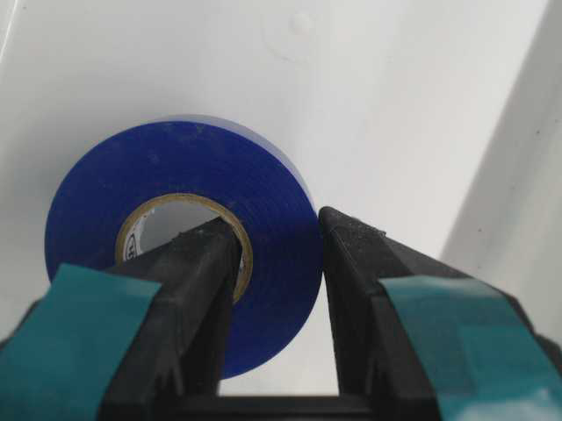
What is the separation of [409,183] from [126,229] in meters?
0.099

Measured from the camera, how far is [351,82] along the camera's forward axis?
182mm

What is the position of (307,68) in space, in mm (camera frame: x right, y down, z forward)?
(11, -45, 182)

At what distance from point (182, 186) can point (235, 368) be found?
1.99 inches

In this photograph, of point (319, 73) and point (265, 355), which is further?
point (319, 73)

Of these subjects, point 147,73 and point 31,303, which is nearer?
point 31,303

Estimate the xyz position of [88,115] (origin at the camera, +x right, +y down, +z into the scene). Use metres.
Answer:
(-0.061, -0.030, 0.186)

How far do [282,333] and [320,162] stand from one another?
0.217 feet

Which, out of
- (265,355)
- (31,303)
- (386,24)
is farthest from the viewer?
(386,24)

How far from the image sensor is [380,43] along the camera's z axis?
7.10 inches

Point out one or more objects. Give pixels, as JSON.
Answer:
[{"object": "blue tape roll", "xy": [195, 160]}]

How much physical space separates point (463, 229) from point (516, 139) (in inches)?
1.35

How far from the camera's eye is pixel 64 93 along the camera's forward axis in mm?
185

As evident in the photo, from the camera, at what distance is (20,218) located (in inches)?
7.54

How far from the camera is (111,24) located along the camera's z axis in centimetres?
18.1

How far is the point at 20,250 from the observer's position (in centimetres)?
19.2

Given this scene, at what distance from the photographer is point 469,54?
180mm

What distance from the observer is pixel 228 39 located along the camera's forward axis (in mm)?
181
